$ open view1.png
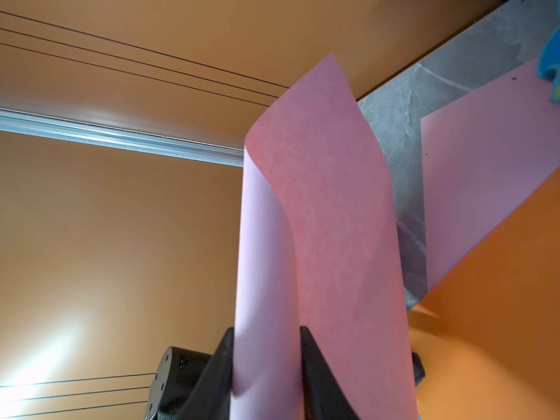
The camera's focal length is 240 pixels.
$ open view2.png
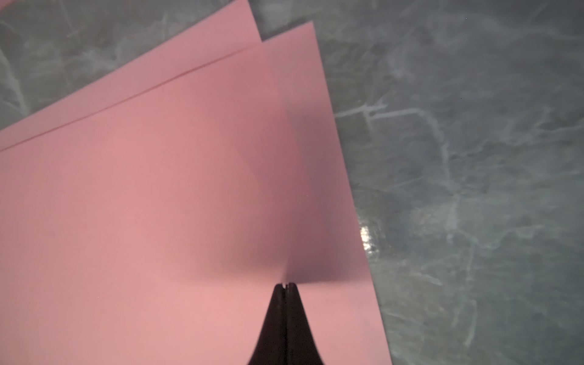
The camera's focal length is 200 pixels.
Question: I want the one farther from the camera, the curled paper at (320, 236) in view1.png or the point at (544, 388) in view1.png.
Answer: the point at (544, 388) in view1.png

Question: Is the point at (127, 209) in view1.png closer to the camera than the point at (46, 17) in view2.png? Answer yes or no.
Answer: no

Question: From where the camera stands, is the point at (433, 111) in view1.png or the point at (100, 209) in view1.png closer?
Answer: the point at (433, 111) in view1.png

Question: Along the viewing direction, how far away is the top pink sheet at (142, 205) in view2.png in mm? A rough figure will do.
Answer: around 101 mm

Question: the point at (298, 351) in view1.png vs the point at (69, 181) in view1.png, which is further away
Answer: the point at (69, 181) in view1.png

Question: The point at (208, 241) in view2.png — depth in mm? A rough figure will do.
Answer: around 105 mm

